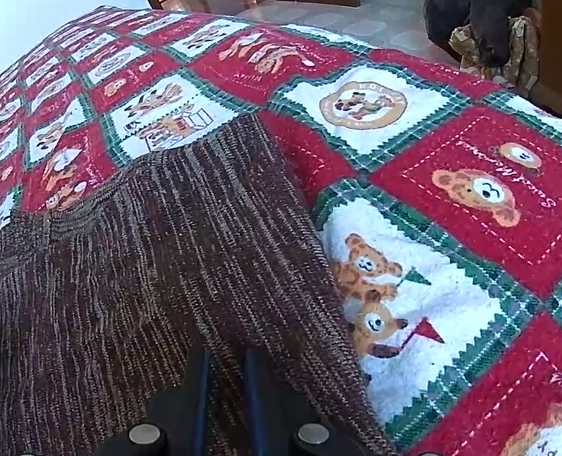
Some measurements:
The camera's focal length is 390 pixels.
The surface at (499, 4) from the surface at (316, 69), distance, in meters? roughly 1.168 m
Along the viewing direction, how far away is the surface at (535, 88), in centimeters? roughly 94.0 cm
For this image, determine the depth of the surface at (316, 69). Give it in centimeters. roughly 25.4 cm
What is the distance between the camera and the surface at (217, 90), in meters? roughly 0.280 m
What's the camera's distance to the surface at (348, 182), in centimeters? roughly 16.8 cm
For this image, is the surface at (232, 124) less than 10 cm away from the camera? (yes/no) no
